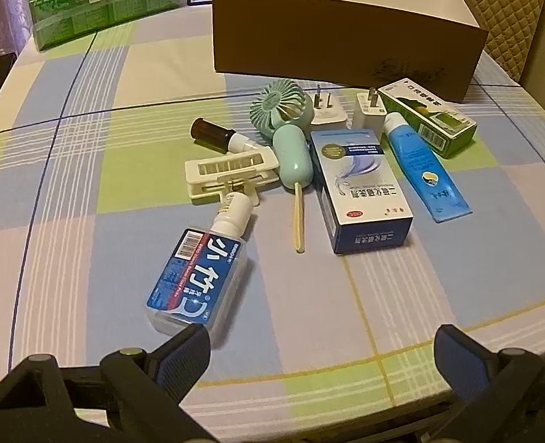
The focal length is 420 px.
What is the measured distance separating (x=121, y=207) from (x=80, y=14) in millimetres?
414

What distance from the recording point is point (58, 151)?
43.8 cm

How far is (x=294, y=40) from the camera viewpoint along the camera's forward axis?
485mm

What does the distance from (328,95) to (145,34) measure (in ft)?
1.14

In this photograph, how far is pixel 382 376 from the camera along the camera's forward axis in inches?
11.21

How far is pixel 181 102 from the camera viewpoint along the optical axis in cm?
49.6

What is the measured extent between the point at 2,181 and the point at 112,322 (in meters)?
0.24

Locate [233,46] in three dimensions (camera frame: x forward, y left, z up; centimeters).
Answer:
(50.2, 5.3, 22.1)

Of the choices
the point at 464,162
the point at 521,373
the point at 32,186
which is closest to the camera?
the point at 521,373

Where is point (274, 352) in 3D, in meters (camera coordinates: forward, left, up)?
(0.299, 0.000, -0.096)

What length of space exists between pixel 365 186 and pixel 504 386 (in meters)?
0.29

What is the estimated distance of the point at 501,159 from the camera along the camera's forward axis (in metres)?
0.44

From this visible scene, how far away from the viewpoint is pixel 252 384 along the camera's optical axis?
0.28 meters

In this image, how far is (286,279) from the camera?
0.34m

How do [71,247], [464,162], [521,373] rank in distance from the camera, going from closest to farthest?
[521,373] < [71,247] < [464,162]

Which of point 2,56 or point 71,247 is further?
point 2,56

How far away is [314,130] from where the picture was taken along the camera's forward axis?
43.7cm

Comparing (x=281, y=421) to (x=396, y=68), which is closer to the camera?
(x=281, y=421)

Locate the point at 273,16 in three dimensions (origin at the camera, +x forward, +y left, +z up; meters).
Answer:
(0.462, 0.005, 0.245)

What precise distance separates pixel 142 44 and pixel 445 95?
0.45 meters

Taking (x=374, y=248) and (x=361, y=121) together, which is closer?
(x=374, y=248)

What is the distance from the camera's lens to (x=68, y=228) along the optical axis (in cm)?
36.8

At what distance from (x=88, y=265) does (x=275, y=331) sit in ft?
0.57
